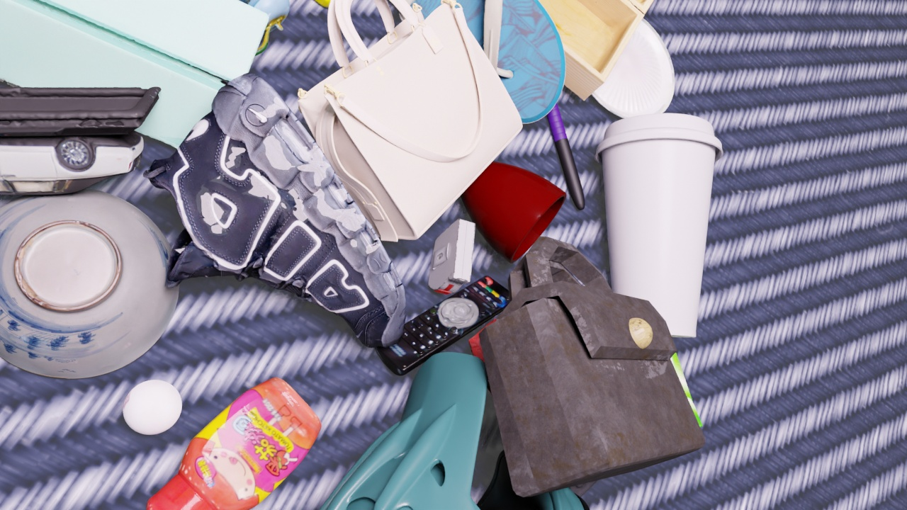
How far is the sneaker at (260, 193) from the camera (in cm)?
51.8
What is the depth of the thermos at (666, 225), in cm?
69.4
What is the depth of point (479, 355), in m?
0.590
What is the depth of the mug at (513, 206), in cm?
65.3
